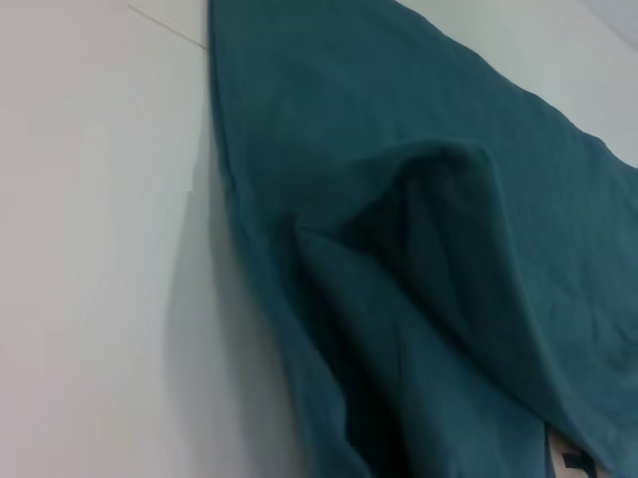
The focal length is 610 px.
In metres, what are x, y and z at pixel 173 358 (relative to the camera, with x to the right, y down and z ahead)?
(-0.044, 0.037, 0.195)

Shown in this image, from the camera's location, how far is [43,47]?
228mm

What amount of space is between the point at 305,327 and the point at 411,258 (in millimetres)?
63

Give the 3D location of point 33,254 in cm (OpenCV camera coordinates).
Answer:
(-8.4, 0.4, 18.4)

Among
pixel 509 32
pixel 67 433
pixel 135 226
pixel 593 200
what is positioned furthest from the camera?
pixel 509 32

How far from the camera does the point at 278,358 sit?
0.221m

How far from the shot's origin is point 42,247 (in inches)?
7.36

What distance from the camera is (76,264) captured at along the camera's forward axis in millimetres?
191

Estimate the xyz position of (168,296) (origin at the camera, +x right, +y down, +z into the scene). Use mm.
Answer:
(-49, 18, 206)

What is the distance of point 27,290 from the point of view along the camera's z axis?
0.583 feet

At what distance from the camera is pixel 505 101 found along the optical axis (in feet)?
1.634

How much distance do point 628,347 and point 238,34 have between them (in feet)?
1.034

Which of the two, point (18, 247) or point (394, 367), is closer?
point (18, 247)

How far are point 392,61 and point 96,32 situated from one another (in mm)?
215

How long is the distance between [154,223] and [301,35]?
18.2 cm

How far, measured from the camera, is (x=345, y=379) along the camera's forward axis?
0.786 ft

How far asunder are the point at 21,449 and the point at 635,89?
889 mm

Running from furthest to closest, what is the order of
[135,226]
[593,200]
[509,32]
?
1. [509,32]
2. [593,200]
3. [135,226]

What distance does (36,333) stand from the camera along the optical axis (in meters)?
0.173

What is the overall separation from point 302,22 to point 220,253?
0.618ft

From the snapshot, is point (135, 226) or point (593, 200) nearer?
point (135, 226)

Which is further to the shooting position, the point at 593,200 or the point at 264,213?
the point at 593,200

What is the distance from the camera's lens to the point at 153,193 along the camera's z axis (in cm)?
22.4
